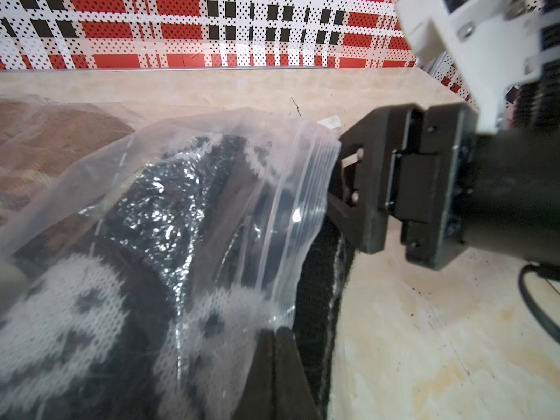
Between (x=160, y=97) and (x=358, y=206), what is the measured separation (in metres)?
0.335

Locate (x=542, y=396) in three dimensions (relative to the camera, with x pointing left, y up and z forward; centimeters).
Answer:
(-19.4, -12.9, 18.2)

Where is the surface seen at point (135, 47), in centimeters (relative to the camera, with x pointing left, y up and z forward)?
(25.2, 26.6, 39.9)

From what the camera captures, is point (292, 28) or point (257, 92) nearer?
point (257, 92)

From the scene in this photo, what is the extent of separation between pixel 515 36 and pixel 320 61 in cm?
49.0

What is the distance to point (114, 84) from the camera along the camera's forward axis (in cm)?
34.1

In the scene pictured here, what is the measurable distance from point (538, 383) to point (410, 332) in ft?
0.320

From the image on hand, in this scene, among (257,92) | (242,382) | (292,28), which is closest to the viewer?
(242,382)

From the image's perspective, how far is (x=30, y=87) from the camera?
1.003 ft

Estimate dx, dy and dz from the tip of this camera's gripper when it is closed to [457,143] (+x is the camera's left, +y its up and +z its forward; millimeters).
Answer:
(-79, 76, 7)

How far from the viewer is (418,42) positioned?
0.415 feet

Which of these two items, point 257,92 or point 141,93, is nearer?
point 141,93

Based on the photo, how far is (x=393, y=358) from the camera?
0.589 feet

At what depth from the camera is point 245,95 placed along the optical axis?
376mm

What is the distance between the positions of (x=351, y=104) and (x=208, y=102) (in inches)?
9.53

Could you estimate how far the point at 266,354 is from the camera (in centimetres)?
7.8

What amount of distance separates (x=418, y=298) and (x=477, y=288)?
66 mm

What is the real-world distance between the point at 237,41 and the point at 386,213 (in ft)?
1.547

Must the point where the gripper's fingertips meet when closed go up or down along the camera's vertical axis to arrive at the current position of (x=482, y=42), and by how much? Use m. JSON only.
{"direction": "up", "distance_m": 0.122}

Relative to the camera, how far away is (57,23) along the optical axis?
1.124 feet

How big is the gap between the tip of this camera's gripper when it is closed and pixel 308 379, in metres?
0.027

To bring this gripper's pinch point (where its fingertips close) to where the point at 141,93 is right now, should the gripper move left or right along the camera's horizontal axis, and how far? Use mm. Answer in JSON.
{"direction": "left", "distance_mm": 201}

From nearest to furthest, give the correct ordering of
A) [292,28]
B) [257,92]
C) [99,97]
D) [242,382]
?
[242,382] → [99,97] → [257,92] → [292,28]

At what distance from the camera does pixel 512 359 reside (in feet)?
0.638

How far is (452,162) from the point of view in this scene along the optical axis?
10.3 cm

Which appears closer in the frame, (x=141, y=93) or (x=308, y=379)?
(x=308, y=379)

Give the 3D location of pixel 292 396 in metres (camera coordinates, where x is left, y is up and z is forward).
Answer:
(-0.003, -0.047, 0.063)
